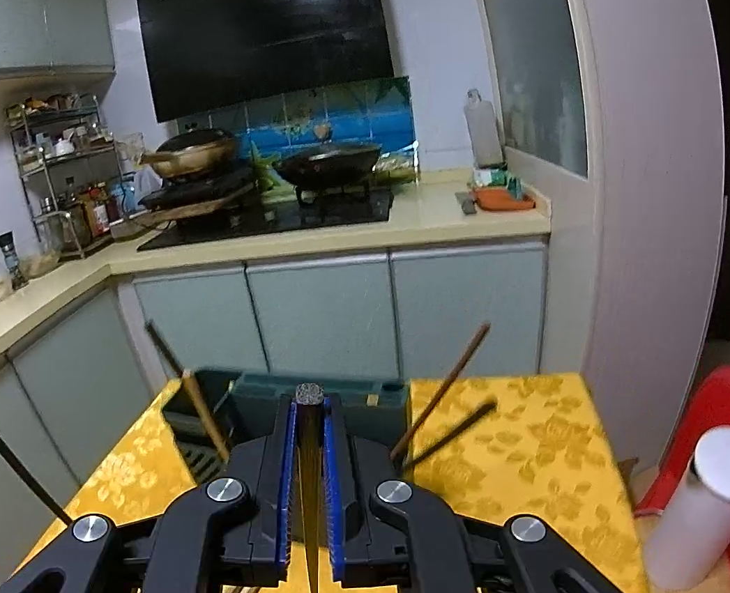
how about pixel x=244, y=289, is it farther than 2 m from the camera Nope.
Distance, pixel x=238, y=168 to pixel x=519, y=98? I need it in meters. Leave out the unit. 0.906
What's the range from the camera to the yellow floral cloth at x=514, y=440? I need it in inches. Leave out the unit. 18.8
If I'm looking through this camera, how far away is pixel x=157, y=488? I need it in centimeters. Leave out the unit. 44.8
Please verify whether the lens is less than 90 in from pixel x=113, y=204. Yep.
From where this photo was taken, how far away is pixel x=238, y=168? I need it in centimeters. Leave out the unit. 132.3
